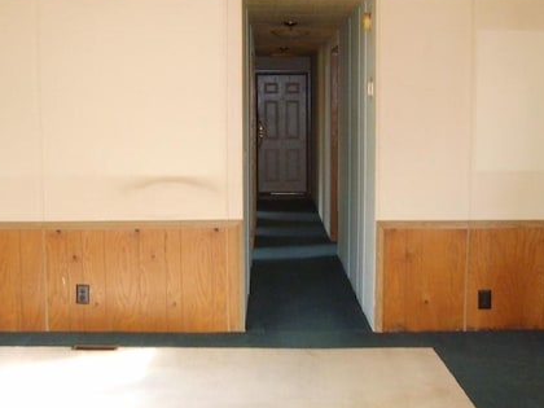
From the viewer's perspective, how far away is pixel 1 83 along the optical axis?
5.09 metres

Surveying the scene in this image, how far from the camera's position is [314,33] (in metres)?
7.95

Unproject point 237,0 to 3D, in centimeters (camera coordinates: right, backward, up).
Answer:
(-21, -506, 124)

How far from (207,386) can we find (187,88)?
1891 mm

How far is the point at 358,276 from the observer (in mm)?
6102

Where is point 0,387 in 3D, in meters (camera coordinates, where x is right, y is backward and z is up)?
(-1.37, -4.13, -0.93)

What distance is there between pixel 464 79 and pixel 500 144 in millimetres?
462

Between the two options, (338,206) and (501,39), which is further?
(338,206)

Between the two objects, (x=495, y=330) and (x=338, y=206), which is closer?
(x=495, y=330)

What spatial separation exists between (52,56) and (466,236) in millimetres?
2806

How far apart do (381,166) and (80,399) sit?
2.32 m

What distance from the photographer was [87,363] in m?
4.54

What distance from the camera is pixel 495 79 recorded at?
5.15m

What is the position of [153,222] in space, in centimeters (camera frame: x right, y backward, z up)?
(-74, -517, -11)

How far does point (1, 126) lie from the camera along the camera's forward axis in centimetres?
512

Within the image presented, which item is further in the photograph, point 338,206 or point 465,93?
point 338,206

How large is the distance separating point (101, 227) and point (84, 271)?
0.30 meters

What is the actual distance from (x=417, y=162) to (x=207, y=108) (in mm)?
1345

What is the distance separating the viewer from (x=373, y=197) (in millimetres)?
5251

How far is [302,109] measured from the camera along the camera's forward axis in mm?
12116

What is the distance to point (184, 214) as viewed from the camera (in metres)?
5.18
